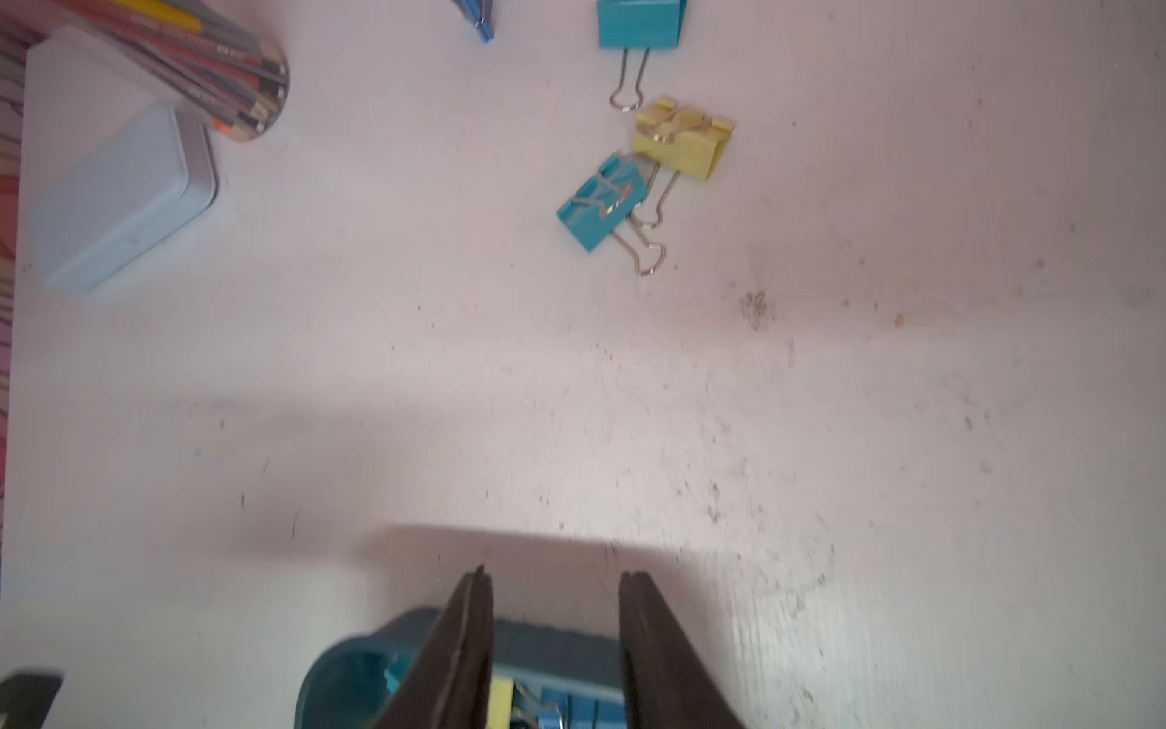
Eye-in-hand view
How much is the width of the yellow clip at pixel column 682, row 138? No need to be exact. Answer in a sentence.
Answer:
I'd put it at 2 in.
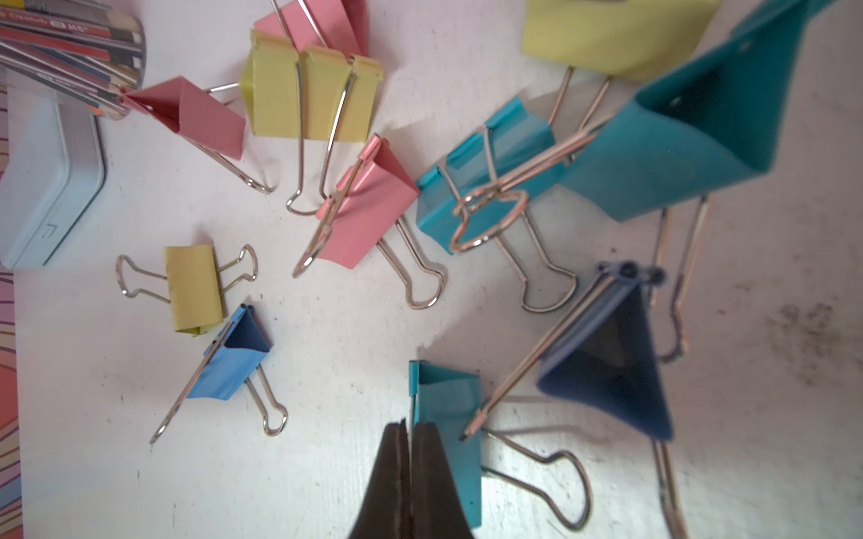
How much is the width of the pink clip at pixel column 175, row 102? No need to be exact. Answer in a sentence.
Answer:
I'd put it at 1 in.
